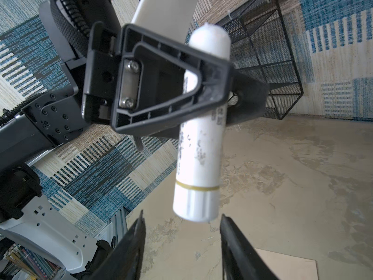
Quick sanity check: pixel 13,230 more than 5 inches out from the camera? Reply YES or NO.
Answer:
YES.
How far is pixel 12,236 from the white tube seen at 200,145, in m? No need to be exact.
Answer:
0.46 meters.
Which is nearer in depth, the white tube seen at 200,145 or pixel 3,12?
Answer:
The white tube seen at 200,145.
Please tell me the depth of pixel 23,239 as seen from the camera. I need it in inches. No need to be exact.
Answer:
13 inches.
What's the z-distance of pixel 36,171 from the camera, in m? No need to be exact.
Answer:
0.59 meters.
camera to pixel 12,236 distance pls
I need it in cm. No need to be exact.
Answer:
31 centimeters.
